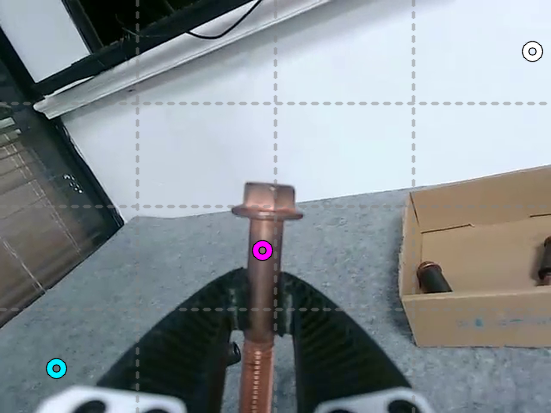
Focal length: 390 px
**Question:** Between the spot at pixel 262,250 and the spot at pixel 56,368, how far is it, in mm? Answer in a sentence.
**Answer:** The actual distance between the spot at pixel 56,368 and the spot at pixel 262,250 is close to 449 millimeters.

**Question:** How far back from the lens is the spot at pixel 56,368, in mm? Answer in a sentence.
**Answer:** In camera coordinates, the spot at pixel 56,368 has a depth of 443 millimeters.

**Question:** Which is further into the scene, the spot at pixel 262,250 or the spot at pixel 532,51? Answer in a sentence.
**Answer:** Between the spot at pixel 262,250 and the spot at pixel 532,51, the object deeper in the scene is the spot at pixel 532,51.

